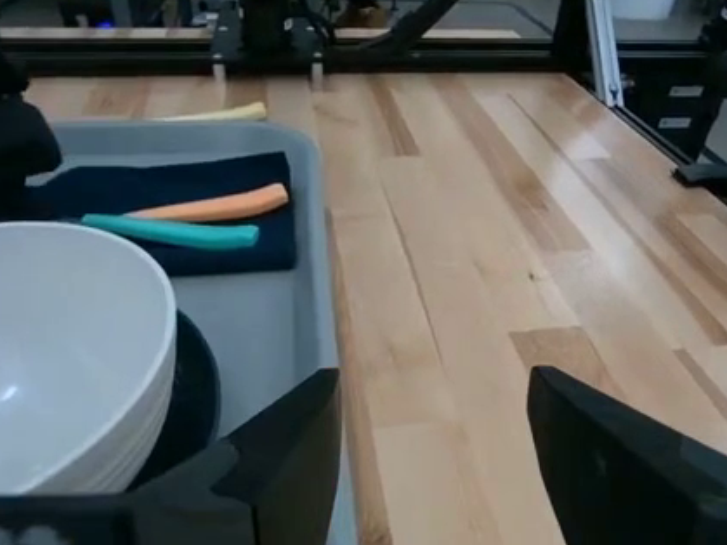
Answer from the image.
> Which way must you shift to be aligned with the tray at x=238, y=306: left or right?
left
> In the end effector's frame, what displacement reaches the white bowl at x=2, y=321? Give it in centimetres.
left by 17.8, down by 3.7 and forward by 12.5
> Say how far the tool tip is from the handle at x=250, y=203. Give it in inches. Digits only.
11.7
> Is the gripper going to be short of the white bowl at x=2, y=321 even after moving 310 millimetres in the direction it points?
No
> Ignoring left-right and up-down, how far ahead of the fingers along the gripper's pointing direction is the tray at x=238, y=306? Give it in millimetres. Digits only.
209
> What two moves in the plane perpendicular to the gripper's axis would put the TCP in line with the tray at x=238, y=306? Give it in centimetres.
left by 9.9 and down by 6.1
